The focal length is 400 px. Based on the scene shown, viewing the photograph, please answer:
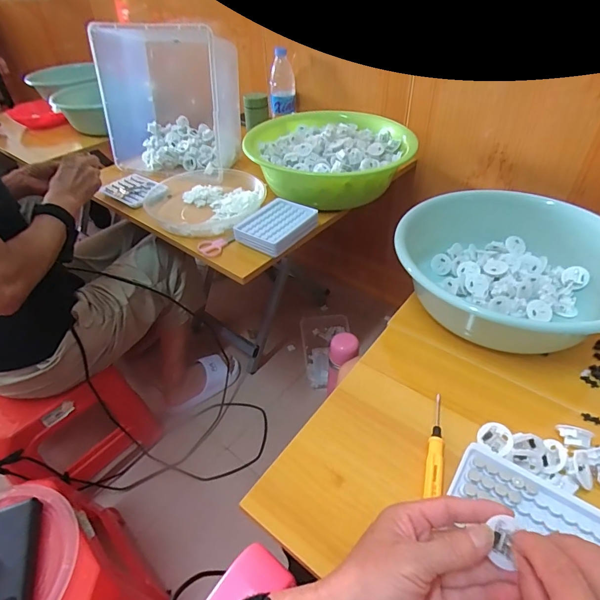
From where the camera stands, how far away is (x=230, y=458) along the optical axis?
0.902 metres

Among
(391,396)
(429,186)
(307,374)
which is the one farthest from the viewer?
(307,374)

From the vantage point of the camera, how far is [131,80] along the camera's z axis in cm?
80.5

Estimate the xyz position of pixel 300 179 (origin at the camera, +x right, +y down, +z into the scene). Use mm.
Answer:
(0, -207, 683)

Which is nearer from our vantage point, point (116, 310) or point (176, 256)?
point (116, 310)

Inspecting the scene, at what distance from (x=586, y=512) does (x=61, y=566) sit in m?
0.602

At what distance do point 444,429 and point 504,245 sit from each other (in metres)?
0.319

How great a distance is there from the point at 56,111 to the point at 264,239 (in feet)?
2.446

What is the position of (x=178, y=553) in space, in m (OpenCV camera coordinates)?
(-0.238, 0.498, 0.778)

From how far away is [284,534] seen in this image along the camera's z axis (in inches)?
13.92

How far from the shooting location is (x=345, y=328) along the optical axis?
45.54 inches

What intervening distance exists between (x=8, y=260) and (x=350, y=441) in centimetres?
48.7

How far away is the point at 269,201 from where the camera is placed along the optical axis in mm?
720

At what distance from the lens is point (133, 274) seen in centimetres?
75.2

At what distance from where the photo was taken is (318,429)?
428mm

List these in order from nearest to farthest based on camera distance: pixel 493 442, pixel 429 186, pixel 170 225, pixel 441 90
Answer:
pixel 493 442 < pixel 170 225 < pixel 441 90 < pixel 429 186

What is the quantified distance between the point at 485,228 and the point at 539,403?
0.918 feet

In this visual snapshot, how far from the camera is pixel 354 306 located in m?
1.229

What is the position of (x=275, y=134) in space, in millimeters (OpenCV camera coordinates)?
(-50, -330, 792)

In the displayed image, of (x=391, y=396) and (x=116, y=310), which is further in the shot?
(x=116, y=310)

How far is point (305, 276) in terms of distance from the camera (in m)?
1.159

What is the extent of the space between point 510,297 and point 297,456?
0.353 metres

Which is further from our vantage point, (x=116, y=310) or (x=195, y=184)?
(x=195, y=184)
